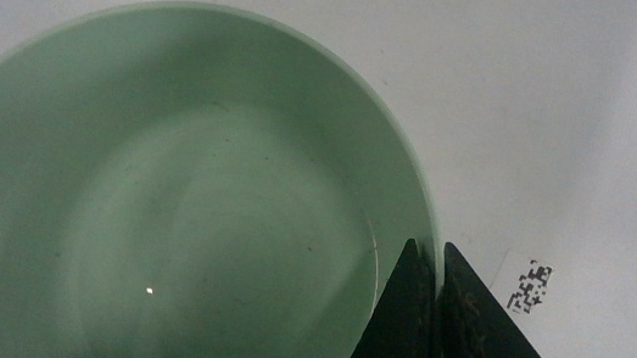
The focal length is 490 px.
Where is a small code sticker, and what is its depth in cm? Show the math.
Position in the image: (531, 287)
Edge pixels: (497, 275), (546, 294)
Span in the image = sqrt((546 - 497)**2 + (294 - 275)**2) = 53 px
True span ~ 1.9 cm
Distance from the camera = focal length * true span / span in the image = 490 * 1.9 / 53 = 17.6 cm
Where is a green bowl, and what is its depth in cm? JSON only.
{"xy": [195, 233], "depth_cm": 13.5}
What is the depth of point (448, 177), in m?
0.167
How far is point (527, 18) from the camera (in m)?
0.186
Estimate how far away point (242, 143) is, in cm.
13.6
